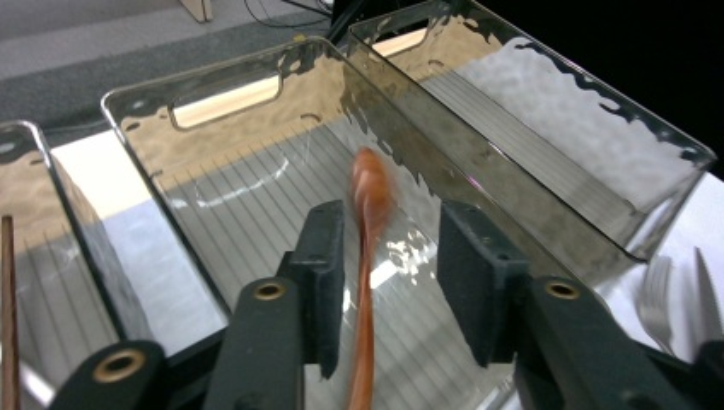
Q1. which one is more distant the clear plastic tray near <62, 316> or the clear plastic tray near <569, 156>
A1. The clear plastic tray near <569, 156>.

